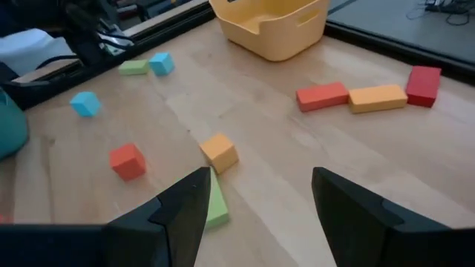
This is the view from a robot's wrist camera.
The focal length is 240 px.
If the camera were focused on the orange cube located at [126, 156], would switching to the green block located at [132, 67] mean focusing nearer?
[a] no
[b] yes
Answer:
a
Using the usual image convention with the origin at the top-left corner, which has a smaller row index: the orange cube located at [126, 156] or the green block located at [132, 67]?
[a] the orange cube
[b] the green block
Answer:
b
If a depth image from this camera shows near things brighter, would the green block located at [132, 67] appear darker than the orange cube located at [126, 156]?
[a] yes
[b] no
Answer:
a
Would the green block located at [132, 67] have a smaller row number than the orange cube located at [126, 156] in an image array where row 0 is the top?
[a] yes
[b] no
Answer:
a
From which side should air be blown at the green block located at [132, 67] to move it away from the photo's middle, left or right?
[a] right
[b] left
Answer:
a
